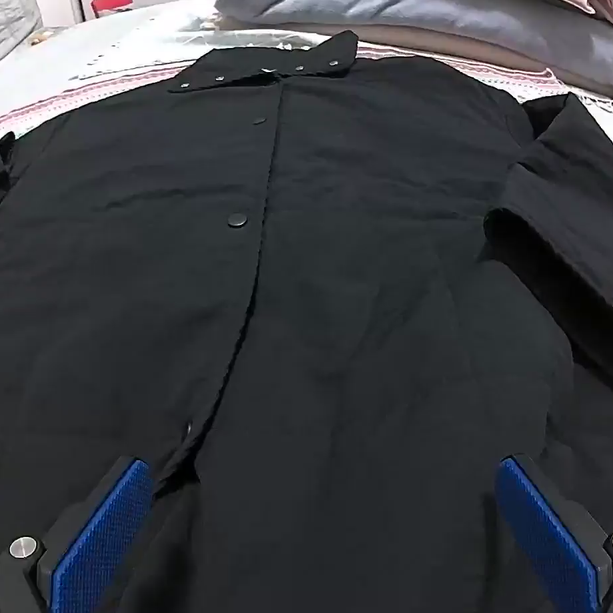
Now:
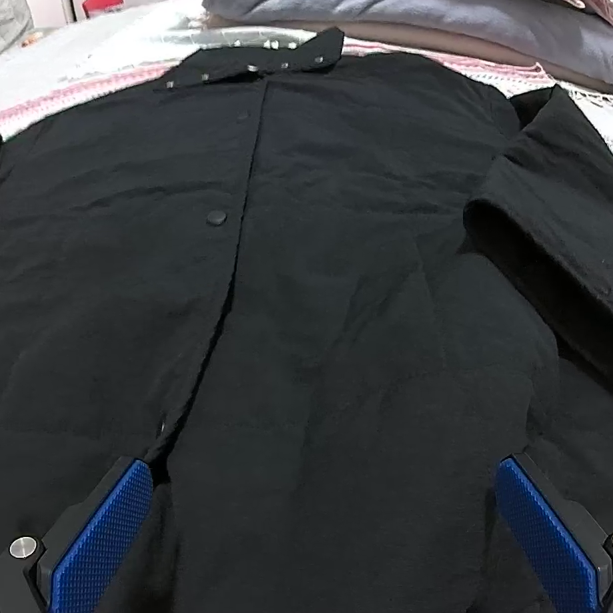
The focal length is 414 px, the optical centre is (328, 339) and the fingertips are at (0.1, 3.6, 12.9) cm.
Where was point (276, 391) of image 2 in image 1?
[298, 398]
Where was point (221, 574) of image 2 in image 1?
[245, 580]
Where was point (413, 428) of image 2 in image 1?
[436, 434]
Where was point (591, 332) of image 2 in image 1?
[604, 339]
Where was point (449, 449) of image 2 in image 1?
[471, 455]
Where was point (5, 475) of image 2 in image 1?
[19, 478]
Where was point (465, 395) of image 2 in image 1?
[485, 401]
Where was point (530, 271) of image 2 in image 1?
[548, 280]
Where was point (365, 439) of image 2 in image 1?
[387, 446]
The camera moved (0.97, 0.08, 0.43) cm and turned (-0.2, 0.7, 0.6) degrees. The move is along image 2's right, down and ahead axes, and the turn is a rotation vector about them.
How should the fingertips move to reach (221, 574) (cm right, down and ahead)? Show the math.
Match in image 1: (245, 580)
Lens distortion: too large to triangulate
Depth by eye ≈ 13.8 cm
Right of the camera ≈ -4.1 cm
Down from the camera ≈ 9.1 cm
Offset = (right, down, depth) - fingertips = (-4.1, 9.1, 13.8) - (0.1, 3.6, 12.9) = (-4.2, 5.5, 0.9) cm
Would closing now pinch that exact spot? no
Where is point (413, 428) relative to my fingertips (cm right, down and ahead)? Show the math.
Match in image 1: (436, 434)
Lens distortion: too large to triangulate
Depth by eye ≈ 16.1 cm
Right of the camera ≈ 3.4 cm
Down from the camera ≈ 3.6 cm
Offset = (right, down, depth) - fingertips = (3.4, 3.6, 16.1) - (0.1, 3.6, 12.9) = (3.3, 0.0, 3.2) cm
Would closing now pinch that exact spot? no
